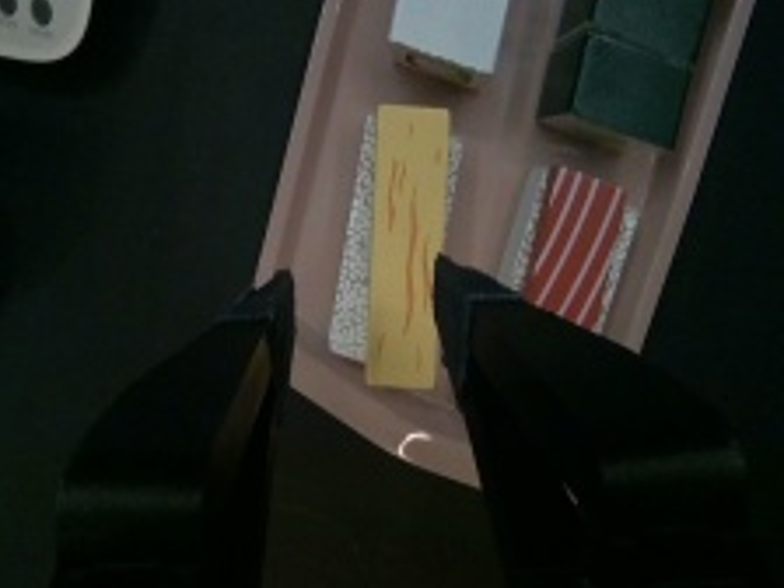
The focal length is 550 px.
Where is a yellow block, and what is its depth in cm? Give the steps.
Position in the image: (404, 239)
Endpoints: (374, 246), (440, 249)
Span in pixels = sqrt((440 - 374)^2 + (249 - 246)^2) = 66 px
True span: about 2.4 cm
Depth = focal length * true span / span in pixels = 550 * 2.4 / 66 = 20.0 cm
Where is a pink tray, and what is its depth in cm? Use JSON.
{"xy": [337, 183], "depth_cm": 22.9}
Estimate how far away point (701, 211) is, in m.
0.22
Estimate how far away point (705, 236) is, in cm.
21.7
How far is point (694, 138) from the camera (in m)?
0.21
